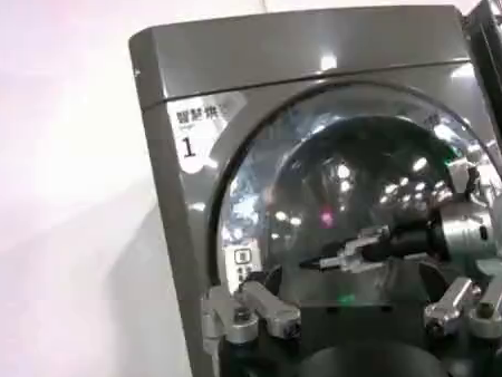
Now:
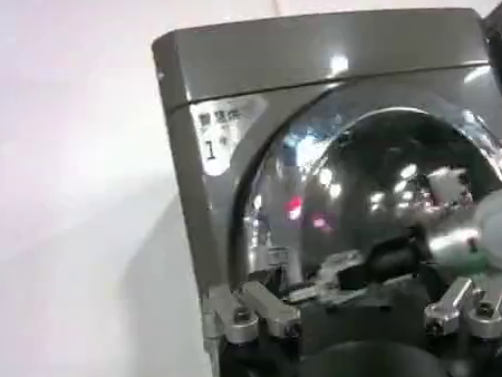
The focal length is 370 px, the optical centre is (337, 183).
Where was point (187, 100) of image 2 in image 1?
[165, 98]
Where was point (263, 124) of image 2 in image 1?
[242, 121]
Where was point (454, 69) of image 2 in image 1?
[435, 67]
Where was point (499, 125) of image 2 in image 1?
[480, 124]
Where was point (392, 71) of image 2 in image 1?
[372, 69]
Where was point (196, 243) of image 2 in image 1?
[174, 242]
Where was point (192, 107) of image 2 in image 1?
[169, 105]
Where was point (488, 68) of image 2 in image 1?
[469, 66]
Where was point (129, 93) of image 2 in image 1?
[113, 91]
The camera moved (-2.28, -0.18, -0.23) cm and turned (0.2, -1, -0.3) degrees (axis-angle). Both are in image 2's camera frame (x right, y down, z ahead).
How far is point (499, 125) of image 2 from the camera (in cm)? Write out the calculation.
In image 1: (480, 124)
Lens distortion: small
Without the rotation = (480, 124) rotated by (-0.2, 1, 0.3) degrees = (488, 126)
Parallax in x = 488 - 499 = -11 px
Pixels from centre = 488 - 337 = 151 px
Depth = (focal length * move right - pixels from centre * move ahead) / parallax = (370 * (-2.28) - 151 * (-0.23)) / (-11) = (-843.6 - (-34.73)) / (-11) = -808.87 / (-11) = 73.5 cm
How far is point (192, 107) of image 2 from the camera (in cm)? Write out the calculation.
In image 1: (169, 105)
Lens distortion: small
Without the rotation = (169, 105) rotated by (-0.2, 1, 0.3) degrees = (177, 106)
Parallax in x = 177 - 192 = -15 px
Pixels from centre = 177 - 337 = -160 px
Depth = (focal length * move right - pixels from centre * move ahead) / parallax = (370 * (-2.28) - (-160) * (-0.23)) / (-15) = (-843.6 - 36.8) / (-15) = -880.4 / (-15) = 58.7 cm
